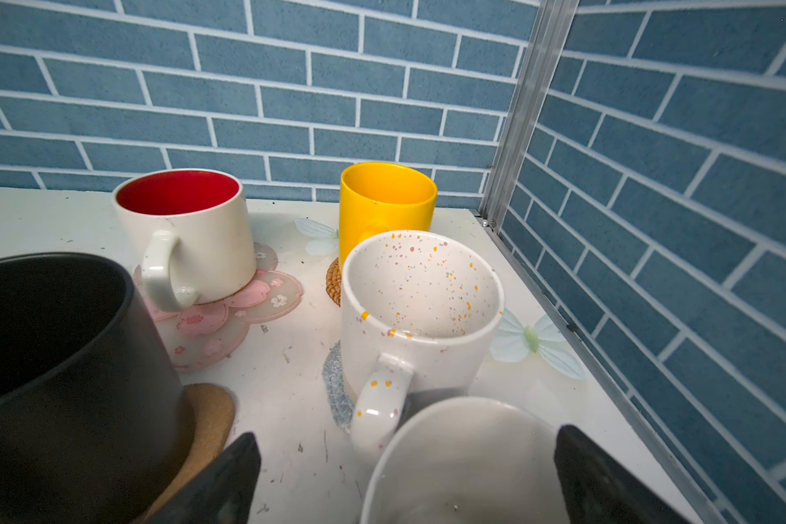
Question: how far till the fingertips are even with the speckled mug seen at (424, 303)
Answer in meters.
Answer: 0.132

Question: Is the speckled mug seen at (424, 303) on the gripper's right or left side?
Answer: right

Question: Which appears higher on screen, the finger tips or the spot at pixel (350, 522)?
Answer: The finger tips

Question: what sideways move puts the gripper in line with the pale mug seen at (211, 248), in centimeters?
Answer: left: 14.7

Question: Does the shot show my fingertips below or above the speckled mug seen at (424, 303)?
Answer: Below

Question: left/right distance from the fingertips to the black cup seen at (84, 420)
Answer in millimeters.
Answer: left: 113

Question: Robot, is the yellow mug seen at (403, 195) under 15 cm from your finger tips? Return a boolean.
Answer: False

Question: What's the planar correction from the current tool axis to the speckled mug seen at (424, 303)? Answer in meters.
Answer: right: 0.017 / down: 0.036

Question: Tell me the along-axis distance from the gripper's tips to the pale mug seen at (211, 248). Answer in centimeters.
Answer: 14.9

